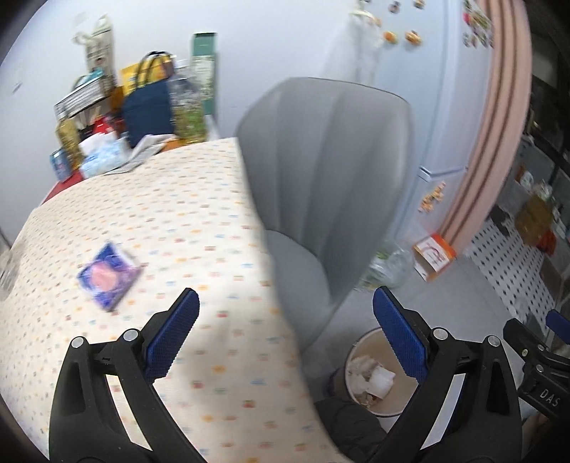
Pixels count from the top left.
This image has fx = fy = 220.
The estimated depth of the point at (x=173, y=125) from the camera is 0.514m.
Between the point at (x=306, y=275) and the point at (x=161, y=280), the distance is 0.416m.
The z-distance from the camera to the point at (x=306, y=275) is 0.573m.
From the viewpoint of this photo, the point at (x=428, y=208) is 0.879m away.
